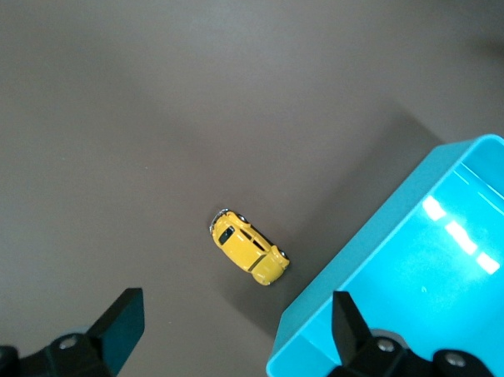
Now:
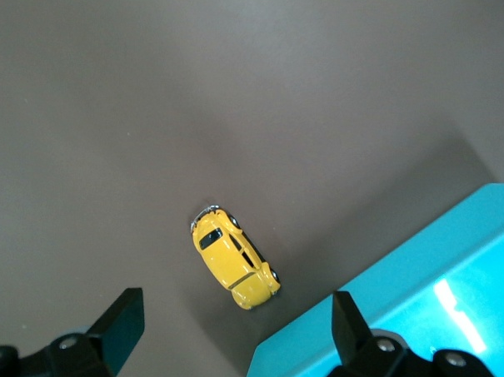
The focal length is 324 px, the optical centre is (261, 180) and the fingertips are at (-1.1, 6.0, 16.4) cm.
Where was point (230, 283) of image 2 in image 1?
[248, 266]
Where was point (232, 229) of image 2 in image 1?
[241, 224]
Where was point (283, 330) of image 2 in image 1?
[300, 296]
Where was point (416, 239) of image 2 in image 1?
[388, 202]
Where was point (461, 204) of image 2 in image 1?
[418, 167]
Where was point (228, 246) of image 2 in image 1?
[241, 238]
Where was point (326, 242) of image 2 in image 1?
[318, 220]
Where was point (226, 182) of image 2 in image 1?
[229, 189]
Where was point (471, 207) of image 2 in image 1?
[424, 169]
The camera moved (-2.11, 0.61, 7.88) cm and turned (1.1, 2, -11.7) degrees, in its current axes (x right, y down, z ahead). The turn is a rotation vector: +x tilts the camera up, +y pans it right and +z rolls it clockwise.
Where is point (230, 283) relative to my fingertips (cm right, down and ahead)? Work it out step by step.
In image 1: (248, 266)
Lens distortion: small
With the camera's turn undone = (248, 266) rotated by (-1.1, -2, 11.7) degrees = (219, 267)
Parallax in y = 267 - 283 = -16 px
Pixels from centre = 267 - 180 = 87 px
Depth = (focal length * move down - pixels from centre * move ahead) / parallax = (324 * 0.61 - 87 * 7.88) / (-16) = (197.64 - 685.56) / (-16) = -487.92 / (-16) = 30.5 cm
Right of the camera = (x - centre x) * depth / focal length = (230 - 261) * 30.5 / 324 = -2.9 cm
Down from the camera = (y - centre y) * depth / focal length = (283 - 180) * 30.5 / 324 = 9.7 cm
Offset = (right, down, depth) - fingertips = (-2.9, 9.7, 30.5) - (-1.1, 6.0, 16.4) = (-1.8, 3.7, 14.1) cm
Between the fingers? no
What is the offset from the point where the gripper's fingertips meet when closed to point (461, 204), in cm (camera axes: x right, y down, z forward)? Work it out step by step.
In image 1: (418, 167)
Lens distortion: small
With the camera's turn undone = (418, 167) rotated by (-1.1, -2, 11.7) degrees = (403, 204)
Parallax in x = 403 - 461 = -58 px
Pixels from centre = 403 - 261 = 142 px
Depth = (focal length * move right - pixels from centre * move ahead) / parallax = (324 * (-2.11) - 142 * 7.88) / (-58) = (-683.64 - 1118.96) / (-58) = -1802.6 / (-58) = 31.1 cm
Right of the camera: about 19.5 cm
Down from the camera: about 2.3 cm
Offset = (right, down, depth) - fingertips = (19.5, 2.3, 31.1) - (-1.1, 6.0, 16.4) = (20.6, -3.7, 14.7) cm
Between the fingers? no
